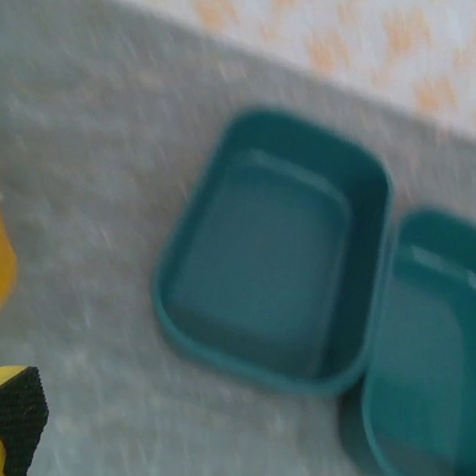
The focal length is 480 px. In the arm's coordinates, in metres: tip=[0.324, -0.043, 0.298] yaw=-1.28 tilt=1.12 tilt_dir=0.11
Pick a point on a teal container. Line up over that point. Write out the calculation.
Teal container: at (268, 284)
Going straight down, the gripper lands: below the image
Gap right in the image ≈ 0.086 m
Gap up in the image ≈ 0.172 m
Image right, in the arm's axes = (cos(yaw), sin(yaw)) = (cos(-1.28), sin(-1.28)) = (0.287, -0.958)
Image up, in the arm's axes = (-sin(yaw), cos(yaw)) = (0.958, 0.287)
Move = gap right * image right + gap up * image up = 0.086 * (0.287, -0.958) + 0.172 * (0.958, 0.287) = (0.189, -0.033) m
Goal = tip + move = (0.324, -0.043) + (0.189, -0.033) = (0.513, -0.076) m
Distance to move = sqrt(0.189^2 + (-0.033)^2) = 0.192 m
Lined up before moving (within 0.02 m)? 0.192 >= 0.02, so no
